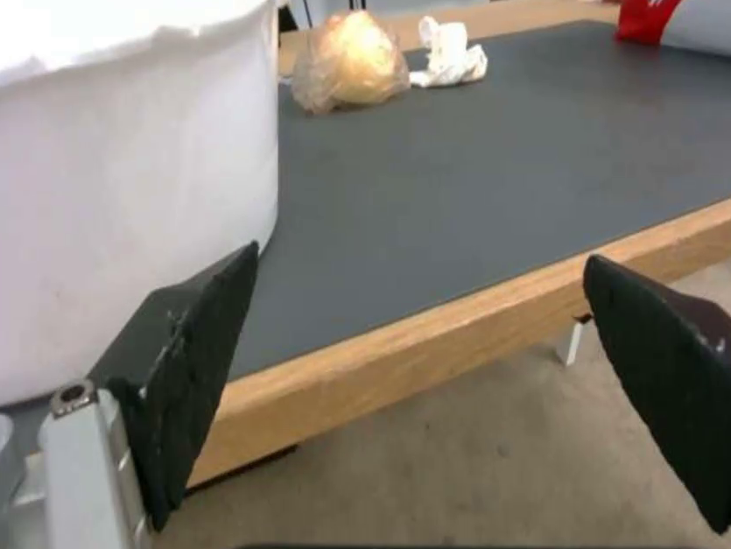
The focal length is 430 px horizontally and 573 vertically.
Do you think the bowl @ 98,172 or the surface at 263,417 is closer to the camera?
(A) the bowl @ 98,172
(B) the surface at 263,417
A
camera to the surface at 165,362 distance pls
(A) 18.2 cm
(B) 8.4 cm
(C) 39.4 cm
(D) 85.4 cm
B
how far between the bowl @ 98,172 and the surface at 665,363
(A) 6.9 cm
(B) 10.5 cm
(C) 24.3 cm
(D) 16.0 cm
D
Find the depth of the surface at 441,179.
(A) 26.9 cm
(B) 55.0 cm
A
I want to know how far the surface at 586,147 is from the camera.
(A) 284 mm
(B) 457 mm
A
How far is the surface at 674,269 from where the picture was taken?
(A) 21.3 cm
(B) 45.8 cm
A
